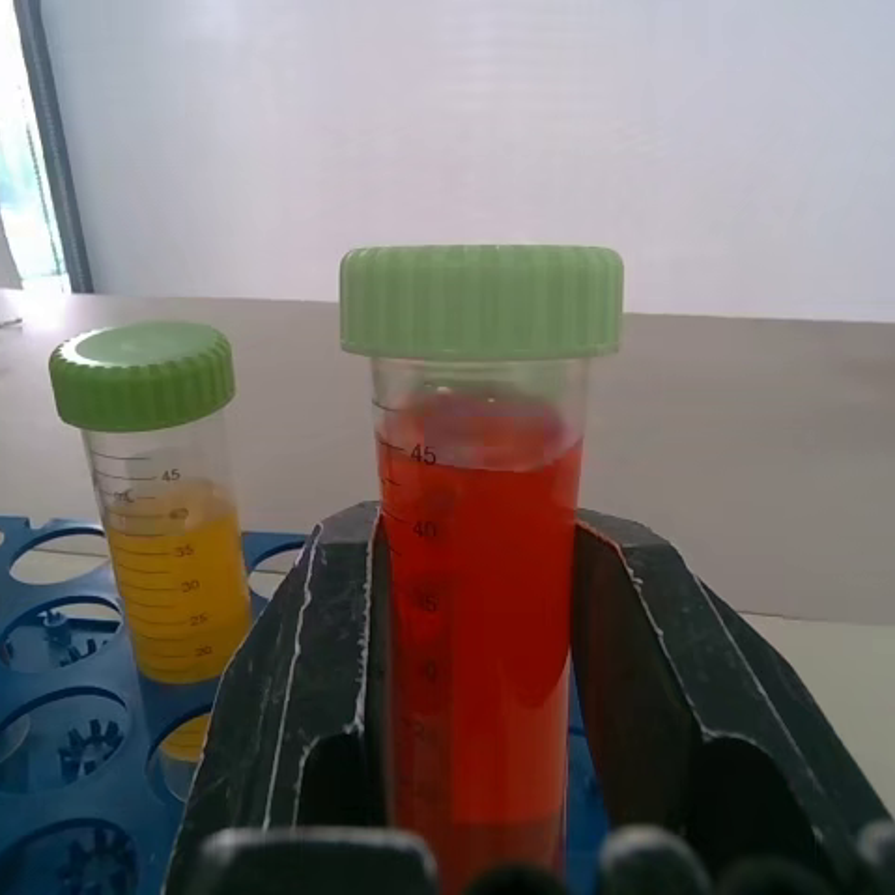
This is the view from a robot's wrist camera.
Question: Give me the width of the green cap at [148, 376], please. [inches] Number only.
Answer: 1.3

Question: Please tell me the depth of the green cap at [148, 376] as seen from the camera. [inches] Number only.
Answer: 5.3

